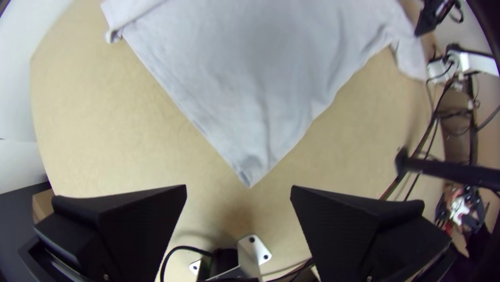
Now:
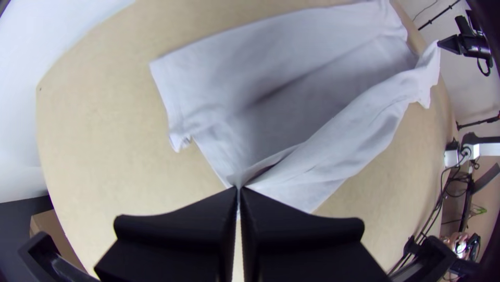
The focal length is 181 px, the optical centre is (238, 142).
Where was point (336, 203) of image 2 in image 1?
[252, 65]
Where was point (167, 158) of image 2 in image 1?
[106, 54]
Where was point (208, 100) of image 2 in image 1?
[135, 12]
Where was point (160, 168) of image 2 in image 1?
[101, 63]
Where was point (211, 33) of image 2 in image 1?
out of view
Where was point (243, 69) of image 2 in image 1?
out of view
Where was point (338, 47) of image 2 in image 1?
out of view
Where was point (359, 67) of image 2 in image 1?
out of view
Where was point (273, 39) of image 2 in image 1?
out of view
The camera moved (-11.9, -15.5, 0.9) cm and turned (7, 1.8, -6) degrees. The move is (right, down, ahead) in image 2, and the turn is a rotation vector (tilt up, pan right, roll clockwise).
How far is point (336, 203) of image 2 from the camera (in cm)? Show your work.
In image 1: (252, 65)
Lens distortion: too large to triangulate
Depth by eye: about 21.7 cm
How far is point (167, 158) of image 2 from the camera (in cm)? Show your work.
In image 1: (106, 54)
Lens distortion: too large to triangulate
Depth by eye: about 20.4 cm
